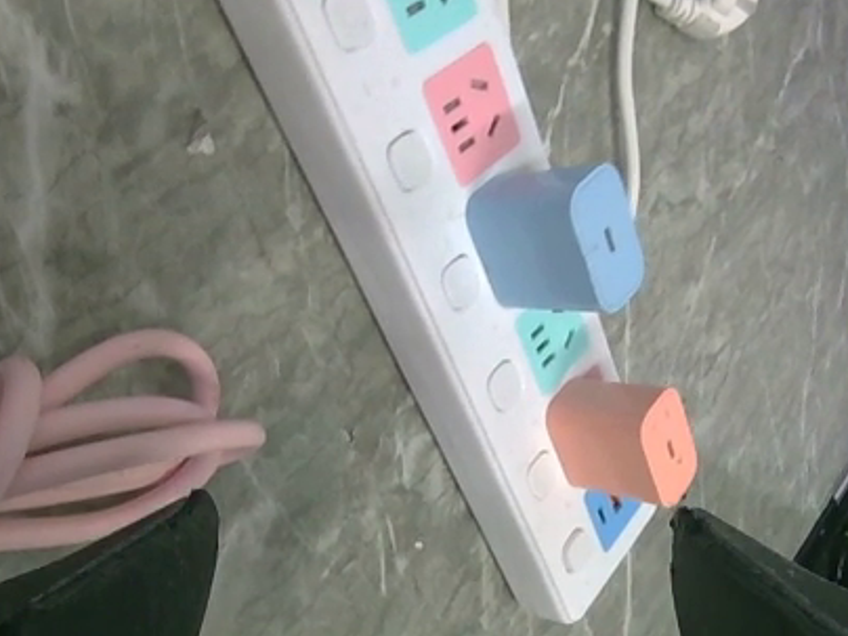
Range to the white power strip?
A. 222 millimeters
B. 68 millimeters
C. 101 millimeters
D. 150 millimeters

A

open gripper how much for the orange plug?
A. 25 millimeters
B. 53 millimeters

B

